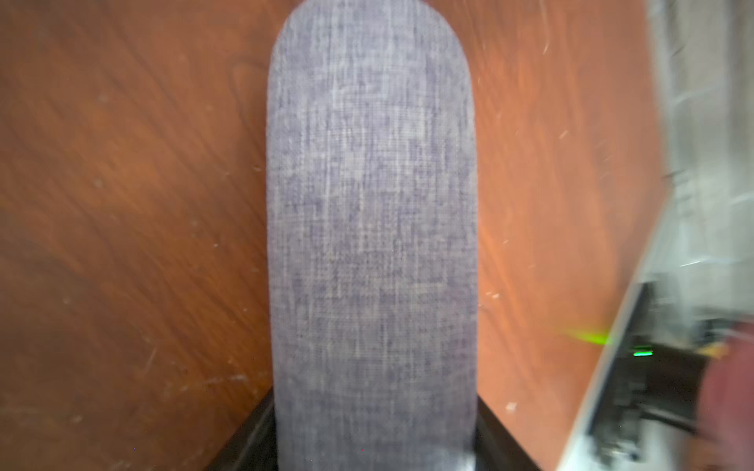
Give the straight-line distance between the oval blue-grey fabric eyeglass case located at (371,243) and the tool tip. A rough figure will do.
6 centimeters
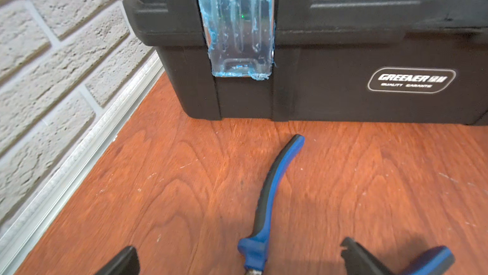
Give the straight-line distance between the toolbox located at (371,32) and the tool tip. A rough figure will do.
14 centimeters
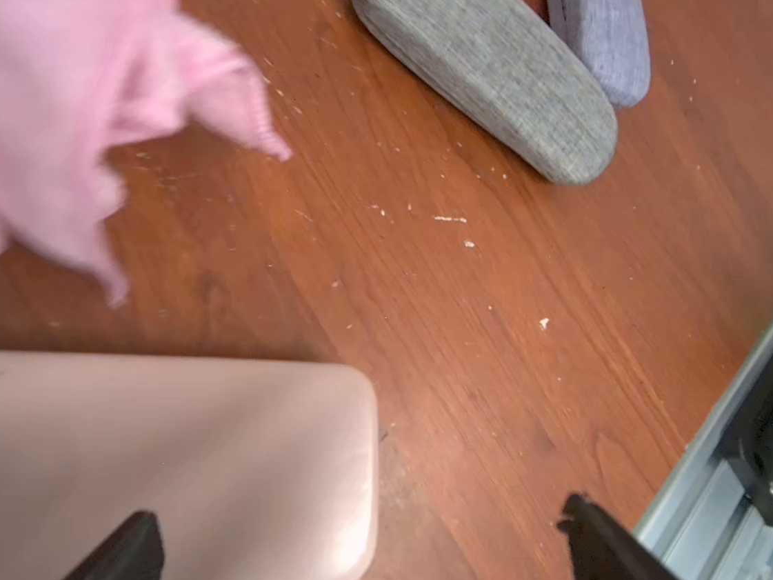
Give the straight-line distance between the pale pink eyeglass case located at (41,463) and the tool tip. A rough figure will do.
10 centimeters
